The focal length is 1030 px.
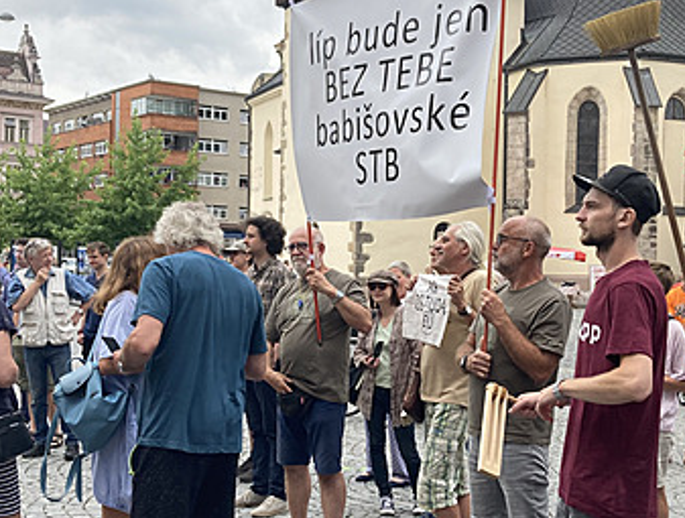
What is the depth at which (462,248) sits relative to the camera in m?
5.38

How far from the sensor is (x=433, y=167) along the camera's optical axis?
505cm

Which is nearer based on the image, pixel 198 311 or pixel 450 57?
pixel 198 311

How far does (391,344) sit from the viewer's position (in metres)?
6.96

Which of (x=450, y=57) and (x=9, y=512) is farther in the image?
(x=450, y=57)

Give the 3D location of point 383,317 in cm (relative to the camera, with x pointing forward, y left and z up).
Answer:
(832, -33, -48)

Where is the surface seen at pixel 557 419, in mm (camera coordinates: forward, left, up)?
(12037, -2540, -1894)

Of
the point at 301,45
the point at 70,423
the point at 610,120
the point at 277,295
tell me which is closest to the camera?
the point at 70,423

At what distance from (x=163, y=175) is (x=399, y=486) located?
1733 inches

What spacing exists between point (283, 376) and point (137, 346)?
240 centimetres

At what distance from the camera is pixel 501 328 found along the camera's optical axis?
4218 mm

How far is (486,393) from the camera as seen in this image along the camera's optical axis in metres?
4.39

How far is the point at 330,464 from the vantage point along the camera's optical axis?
6.02m

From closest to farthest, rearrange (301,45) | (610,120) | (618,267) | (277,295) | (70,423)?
(618,267)
(70,423)
(301,45)
(277,295)
(610,120)

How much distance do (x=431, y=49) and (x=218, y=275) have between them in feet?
5.83

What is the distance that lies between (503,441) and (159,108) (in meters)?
78.1

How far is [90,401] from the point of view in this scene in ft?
14.7

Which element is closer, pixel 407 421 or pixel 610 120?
pixel 407 421

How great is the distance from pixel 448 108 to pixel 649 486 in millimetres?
2228

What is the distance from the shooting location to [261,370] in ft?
14.6

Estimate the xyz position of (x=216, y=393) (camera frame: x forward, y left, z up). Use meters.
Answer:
(4.07, 0.50, -0.53)

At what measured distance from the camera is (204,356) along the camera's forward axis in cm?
407

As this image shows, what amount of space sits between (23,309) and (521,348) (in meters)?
6.56
